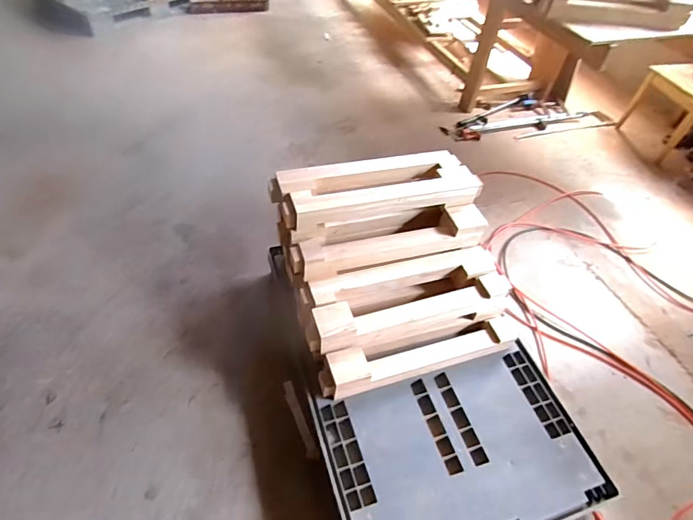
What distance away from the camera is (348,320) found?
130.3 centimetres

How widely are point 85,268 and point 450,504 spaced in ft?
5.20

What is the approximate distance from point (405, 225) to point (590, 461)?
92.0 cm

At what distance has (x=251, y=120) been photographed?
2564 millimetres

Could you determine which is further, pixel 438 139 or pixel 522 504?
pixel 438 139

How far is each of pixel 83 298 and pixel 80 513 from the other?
779 mm

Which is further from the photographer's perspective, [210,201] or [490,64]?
[490,64]

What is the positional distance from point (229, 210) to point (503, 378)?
1.37 m

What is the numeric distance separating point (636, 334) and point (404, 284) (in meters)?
1.00

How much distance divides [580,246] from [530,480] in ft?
3.83

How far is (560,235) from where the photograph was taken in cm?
201.4

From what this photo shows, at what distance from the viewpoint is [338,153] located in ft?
7.84

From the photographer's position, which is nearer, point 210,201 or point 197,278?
point 197,278

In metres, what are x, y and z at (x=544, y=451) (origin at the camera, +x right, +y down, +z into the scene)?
(0.582, 0.562, 1.267)

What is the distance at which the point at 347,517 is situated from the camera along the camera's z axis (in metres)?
1.13

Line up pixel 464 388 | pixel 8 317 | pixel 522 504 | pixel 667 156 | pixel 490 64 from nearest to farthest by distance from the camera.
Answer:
pixel 522 504 → pixel 464 388 → pixel 8 317 → pixel 667 156 → pixel 490 64

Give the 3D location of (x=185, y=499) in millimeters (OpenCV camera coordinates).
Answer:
(-462, 688, 1239)

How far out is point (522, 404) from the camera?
1370 mm

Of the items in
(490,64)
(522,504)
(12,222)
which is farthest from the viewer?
(490,64)

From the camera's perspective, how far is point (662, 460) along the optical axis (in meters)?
1.36

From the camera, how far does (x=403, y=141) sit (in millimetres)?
2474

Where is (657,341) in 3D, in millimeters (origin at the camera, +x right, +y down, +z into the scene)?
(1204, 317, 1666)

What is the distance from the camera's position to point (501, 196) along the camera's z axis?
2098 mm
